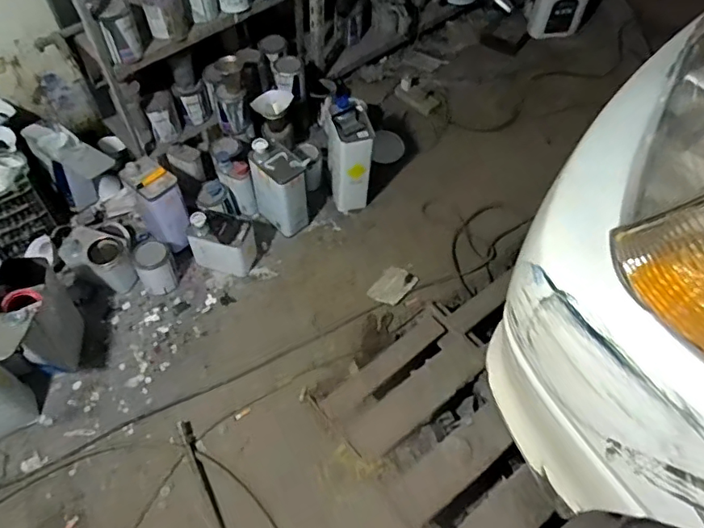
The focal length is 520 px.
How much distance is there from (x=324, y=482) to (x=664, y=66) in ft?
3.659

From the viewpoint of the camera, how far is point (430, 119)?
2101 mm

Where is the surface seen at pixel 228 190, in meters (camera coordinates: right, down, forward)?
(-0.409, -0.243, 1.682)

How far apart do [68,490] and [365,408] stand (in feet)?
2.525

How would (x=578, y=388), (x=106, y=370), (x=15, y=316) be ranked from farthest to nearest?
(x=106, y=370), (x=15, y=316), (x=578, y=388)

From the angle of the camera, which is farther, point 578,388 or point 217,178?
point 217,178

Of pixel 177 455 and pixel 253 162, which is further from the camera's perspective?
pixel 253 162

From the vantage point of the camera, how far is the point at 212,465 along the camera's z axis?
4.169ft

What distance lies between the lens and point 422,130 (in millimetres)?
2055

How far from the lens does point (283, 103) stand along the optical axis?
5.794ft

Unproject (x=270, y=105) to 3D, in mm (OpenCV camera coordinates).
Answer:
(-274, -532, 1728)

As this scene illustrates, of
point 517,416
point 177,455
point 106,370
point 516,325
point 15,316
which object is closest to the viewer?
point 516,325

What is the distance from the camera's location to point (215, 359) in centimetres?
143.7

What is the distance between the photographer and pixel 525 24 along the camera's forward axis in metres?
2.513

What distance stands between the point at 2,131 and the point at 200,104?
624mm

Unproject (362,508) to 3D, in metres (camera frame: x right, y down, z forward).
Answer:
(0.024, 0.575, 1.230)

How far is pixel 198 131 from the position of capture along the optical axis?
1825 millimetres

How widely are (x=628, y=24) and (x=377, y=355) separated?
6.159 ft

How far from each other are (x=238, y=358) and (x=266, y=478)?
34.1 cm

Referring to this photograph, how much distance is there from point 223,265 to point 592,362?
1.141 meters

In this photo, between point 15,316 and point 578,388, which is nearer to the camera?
point 578,388

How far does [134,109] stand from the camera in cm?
171.0

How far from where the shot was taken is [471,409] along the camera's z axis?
4.619 ft
